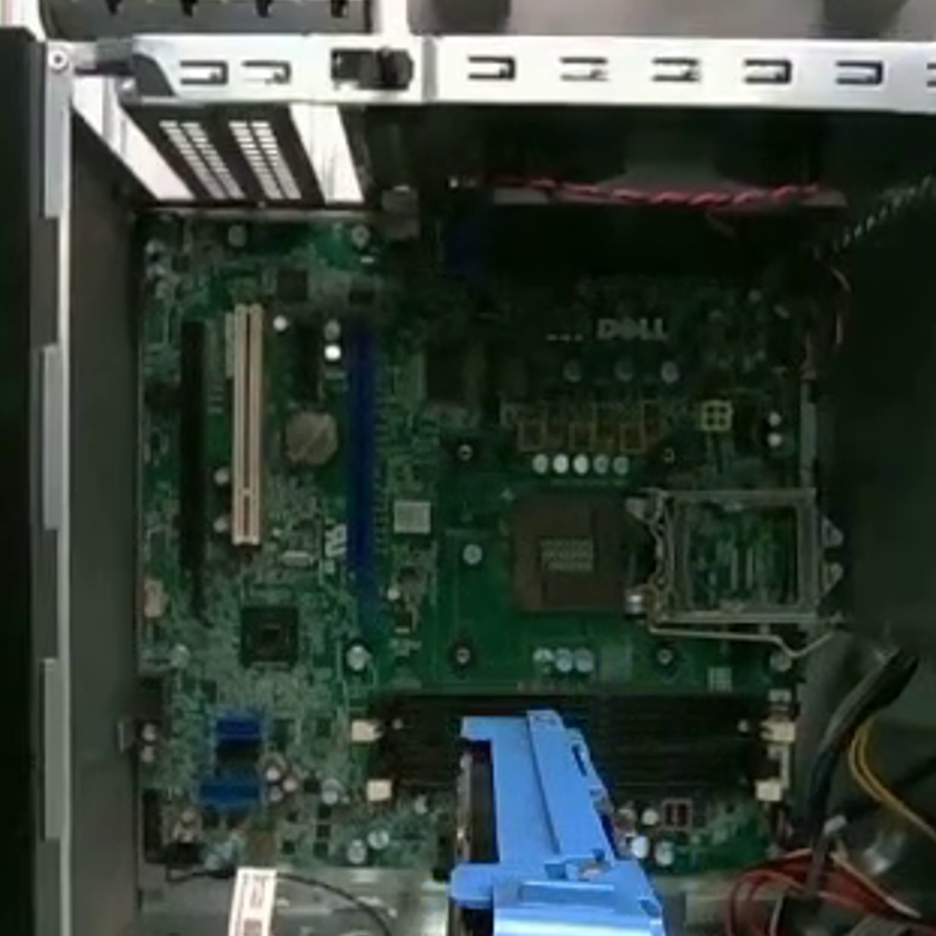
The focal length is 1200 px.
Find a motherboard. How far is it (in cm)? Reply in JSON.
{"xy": [446, 486], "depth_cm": 43.6}
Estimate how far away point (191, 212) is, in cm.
42.2
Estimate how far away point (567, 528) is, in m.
0.436
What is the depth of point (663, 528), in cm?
43.4
